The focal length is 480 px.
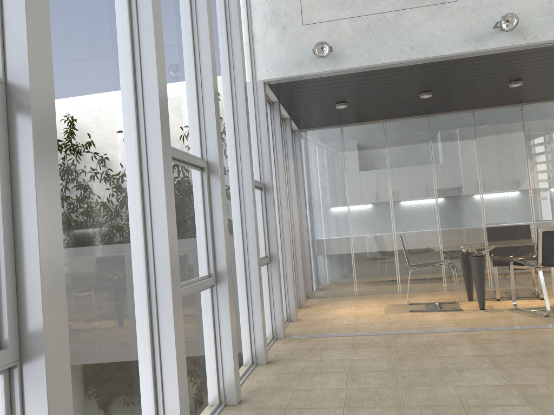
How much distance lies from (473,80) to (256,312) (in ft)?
12.5

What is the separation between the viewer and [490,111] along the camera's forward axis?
724 centimetres

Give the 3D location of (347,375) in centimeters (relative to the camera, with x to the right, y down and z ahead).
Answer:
(52, 124, 355)

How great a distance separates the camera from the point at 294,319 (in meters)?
5.81

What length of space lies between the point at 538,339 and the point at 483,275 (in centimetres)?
149

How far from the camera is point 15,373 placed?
136cm

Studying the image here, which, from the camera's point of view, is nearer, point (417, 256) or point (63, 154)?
point (63, 154)

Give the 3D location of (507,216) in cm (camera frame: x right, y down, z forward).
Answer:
(342, 13, 714)

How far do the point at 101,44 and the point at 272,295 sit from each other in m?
3.39

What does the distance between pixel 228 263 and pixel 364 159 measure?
4.81m

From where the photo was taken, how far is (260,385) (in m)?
3.49

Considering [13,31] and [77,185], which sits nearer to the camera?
[13,31]

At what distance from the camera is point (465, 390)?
3.05 meters

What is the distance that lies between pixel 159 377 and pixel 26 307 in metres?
1.02

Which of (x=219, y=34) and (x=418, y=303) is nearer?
(x=219, y=34)

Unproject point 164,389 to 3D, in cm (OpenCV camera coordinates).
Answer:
(-53, 85, 225)

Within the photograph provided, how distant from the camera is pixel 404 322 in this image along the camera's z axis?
5243 millimetres

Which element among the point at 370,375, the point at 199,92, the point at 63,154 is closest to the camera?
the point at 63,154

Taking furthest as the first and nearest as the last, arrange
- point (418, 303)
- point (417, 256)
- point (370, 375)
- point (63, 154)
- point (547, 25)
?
point (417, 256)
point (418, 303)
point (547, 25)
point (370, 375)
point (63, 154)

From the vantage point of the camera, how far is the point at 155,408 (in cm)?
222

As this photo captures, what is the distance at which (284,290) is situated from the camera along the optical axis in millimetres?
5814

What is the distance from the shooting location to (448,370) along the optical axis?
11.4 feet

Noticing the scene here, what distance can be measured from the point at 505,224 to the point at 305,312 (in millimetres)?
3306
